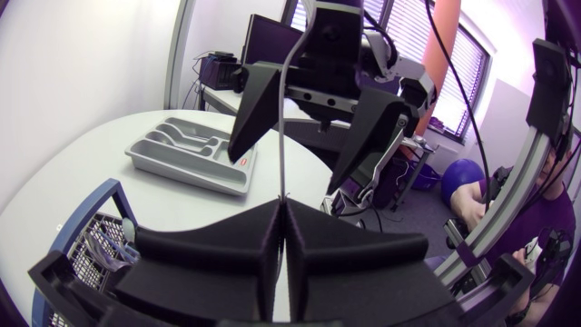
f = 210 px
pixel (214,156) or pixel (312,146) farther away - Pixel (312,146)
pixel (312,146) / pixel (265,104) distance - 244.8 cm
further back: pixel (265,104) or pixel (366,216) - Pixel (366,216)
pixel (163,167) range from camera - 45.3 cm
